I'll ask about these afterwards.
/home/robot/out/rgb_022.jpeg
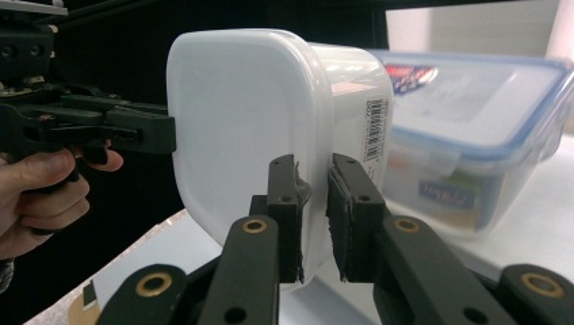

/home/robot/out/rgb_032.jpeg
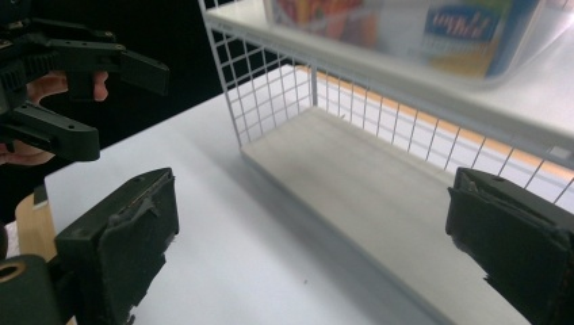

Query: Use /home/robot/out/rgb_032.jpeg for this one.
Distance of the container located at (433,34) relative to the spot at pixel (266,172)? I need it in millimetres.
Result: They're about 283mm apart.
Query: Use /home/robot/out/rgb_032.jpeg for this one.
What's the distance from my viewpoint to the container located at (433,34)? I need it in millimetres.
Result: Around 142mm.
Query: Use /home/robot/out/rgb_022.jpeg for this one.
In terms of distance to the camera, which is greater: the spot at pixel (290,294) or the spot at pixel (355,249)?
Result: The spot at pixel (290,294) is more distant.
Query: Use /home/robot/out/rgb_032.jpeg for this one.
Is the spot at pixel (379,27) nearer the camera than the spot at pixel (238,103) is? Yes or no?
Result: Yes
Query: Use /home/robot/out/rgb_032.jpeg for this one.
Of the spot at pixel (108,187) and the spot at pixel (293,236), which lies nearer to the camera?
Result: Should be the spot at pixel (293,236).
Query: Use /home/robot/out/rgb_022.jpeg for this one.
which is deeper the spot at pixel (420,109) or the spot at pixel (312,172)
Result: The spot at pixel (420,109) is deeper.
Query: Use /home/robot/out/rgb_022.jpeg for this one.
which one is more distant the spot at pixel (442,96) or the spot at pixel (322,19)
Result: I think the spot at pixel (322,19).
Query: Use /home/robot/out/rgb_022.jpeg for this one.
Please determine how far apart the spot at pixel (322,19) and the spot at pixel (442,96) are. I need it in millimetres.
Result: They're about 1344mm apart.
